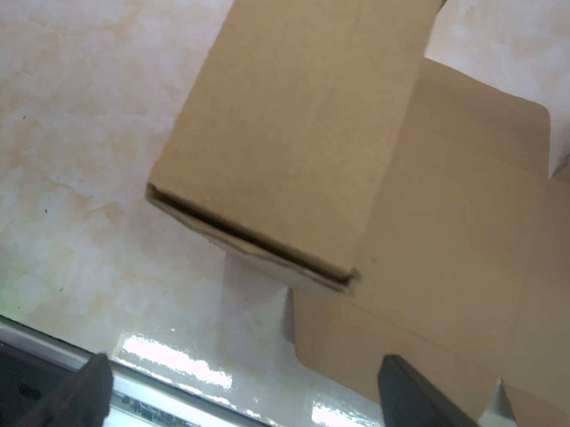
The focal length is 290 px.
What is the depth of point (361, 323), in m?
0.201
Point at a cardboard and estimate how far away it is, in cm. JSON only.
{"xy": [269, 168], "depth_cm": 6.5}
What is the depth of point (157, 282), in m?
0.210
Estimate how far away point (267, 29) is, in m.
0.073
